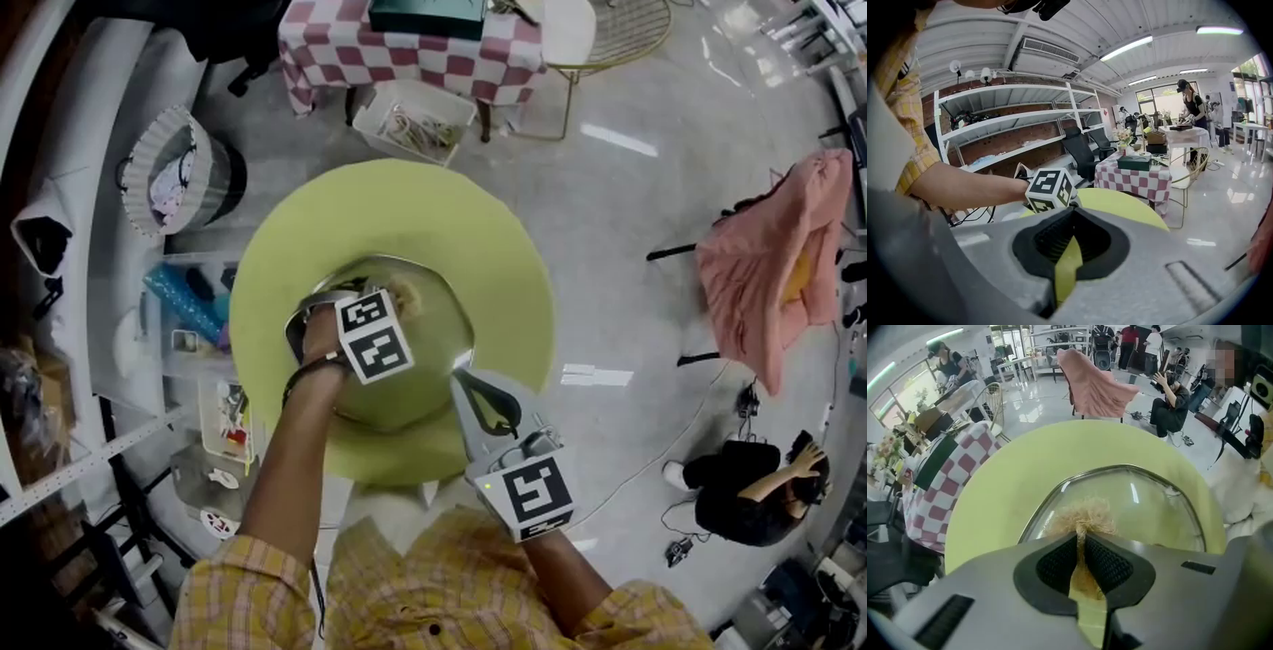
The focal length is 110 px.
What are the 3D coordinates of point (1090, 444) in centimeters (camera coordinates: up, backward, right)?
(8.6, -21.1, 4.0)

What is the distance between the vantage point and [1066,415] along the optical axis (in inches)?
59.33

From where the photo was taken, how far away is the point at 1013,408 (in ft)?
5.748

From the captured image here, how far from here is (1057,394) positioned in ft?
6.214

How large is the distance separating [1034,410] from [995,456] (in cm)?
197.3

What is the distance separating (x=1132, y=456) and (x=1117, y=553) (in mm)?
192

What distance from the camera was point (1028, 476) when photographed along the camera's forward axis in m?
0.189

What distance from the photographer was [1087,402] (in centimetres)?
84.6

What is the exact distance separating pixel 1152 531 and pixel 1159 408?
161.3 centimetres

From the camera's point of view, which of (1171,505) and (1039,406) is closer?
(1171,505)

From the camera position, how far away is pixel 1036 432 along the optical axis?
0.237 m

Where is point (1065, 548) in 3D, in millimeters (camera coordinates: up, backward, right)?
(-51, -87, -4)

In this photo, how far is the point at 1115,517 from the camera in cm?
15.2

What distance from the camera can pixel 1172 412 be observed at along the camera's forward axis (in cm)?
80.9

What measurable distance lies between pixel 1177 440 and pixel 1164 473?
186.4cm

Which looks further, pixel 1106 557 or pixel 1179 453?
pixel 1179 453

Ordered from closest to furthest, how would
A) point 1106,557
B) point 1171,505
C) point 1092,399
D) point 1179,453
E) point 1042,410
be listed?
1. point 1106,557
2. point 1171,505
3. point 1179,453
4. point 1092,399
5. point 1042,410

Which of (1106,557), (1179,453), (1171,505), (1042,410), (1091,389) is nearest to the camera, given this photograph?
(1106,557)

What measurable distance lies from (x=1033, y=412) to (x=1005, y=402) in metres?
1.091

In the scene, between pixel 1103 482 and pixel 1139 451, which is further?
pixel 1139 451

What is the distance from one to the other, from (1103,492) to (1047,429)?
19.1cm

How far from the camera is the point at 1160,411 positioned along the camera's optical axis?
90.9cm

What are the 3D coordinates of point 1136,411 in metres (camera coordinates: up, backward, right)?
(1.220, -1.355, 1.065)
